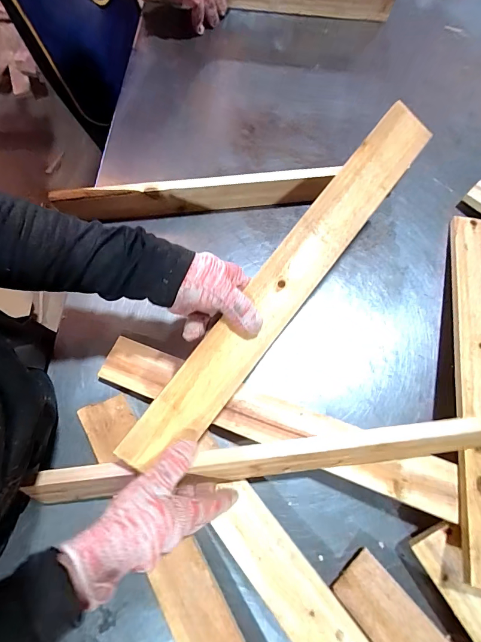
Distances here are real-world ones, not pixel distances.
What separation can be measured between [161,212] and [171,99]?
25.4cm

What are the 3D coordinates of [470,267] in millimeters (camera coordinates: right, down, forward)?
(331, -76, 498)

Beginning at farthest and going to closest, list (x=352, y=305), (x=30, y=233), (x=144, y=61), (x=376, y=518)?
(x=144, y=61)
(x=352, y=305)
(x=376, y=518)
(x=30, y=233)

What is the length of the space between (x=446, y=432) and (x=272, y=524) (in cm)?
21.1

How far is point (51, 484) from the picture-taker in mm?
360

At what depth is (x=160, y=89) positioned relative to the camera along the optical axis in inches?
25.42

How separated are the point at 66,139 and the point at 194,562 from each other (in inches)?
65.58

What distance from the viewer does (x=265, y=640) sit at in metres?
0.383

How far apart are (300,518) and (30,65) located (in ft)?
6.049

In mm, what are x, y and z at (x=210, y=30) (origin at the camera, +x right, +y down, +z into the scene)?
(-58, -554, 660)

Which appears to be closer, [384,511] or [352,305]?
[384,511]

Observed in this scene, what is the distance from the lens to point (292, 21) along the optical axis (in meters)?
0.667

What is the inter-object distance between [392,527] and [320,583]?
116 mm

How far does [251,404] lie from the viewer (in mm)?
427

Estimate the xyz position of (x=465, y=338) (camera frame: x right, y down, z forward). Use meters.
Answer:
(0.294, 0.022, 0.452)

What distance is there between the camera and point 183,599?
368 mm

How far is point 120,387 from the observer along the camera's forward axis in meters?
0.455

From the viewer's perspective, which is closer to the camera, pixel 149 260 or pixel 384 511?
pixel 149 260

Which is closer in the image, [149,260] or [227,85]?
[149,260]

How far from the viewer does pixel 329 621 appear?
353 millimetres

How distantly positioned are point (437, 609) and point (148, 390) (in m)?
0.420

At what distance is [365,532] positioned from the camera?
42.0 cm

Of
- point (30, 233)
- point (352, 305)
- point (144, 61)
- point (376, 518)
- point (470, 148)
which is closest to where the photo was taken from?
point (30, 233)
